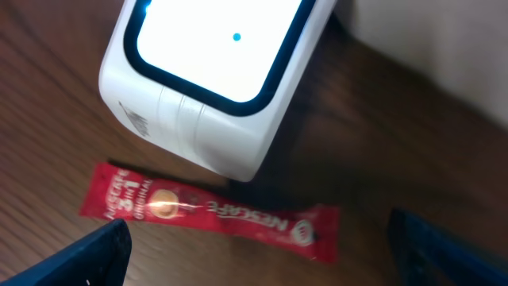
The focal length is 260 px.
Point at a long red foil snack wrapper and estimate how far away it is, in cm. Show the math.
Location: (131, 197)
Edges: (89, 188), (336, 236)
Size in pixels = √((336 - 89)² + (236 - 188)²) = 252 px
Actual size ≈ 15.3 cm
Depth = focal length · actual size / size in pixels = 260 · 15.3 / 252 = 15.8 cm
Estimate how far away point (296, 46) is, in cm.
10.4
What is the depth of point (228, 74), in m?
0.11
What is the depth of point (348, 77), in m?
0.19
